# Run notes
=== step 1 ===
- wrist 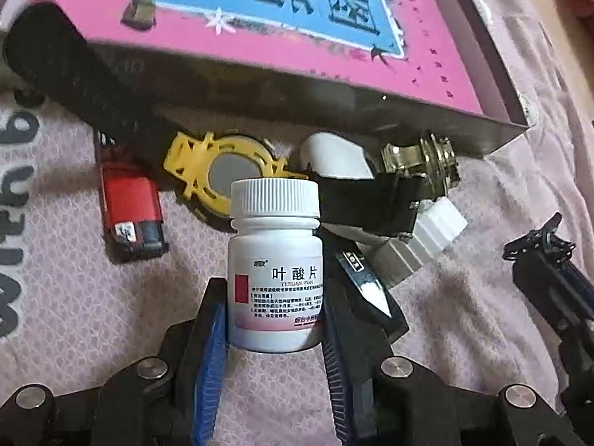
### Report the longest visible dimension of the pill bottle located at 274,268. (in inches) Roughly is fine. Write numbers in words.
two inches

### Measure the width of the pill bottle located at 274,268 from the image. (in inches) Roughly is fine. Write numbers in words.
one inch

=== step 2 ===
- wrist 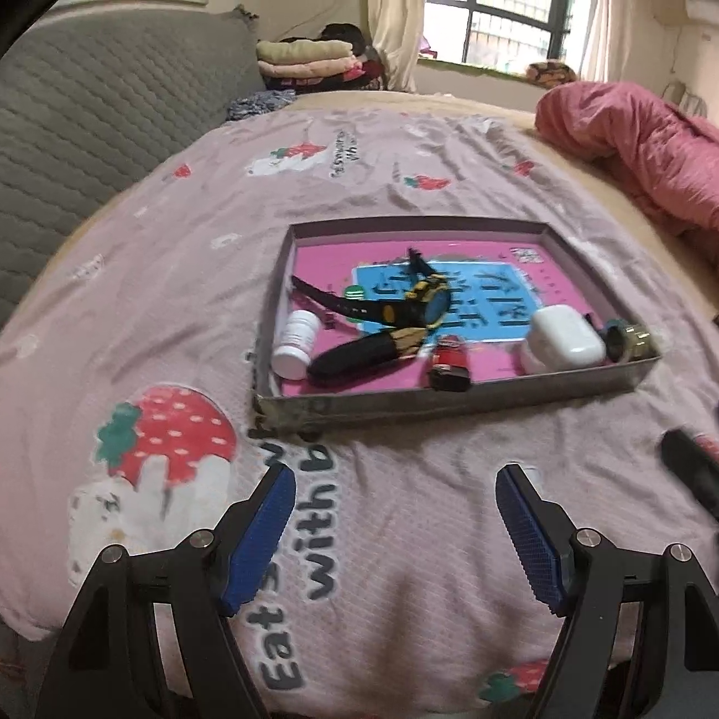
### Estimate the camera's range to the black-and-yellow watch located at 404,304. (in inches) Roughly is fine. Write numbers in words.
nine inches

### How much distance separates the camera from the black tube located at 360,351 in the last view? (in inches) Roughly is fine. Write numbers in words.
nine inches

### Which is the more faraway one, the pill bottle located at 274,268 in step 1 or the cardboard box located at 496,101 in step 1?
the cardboard box

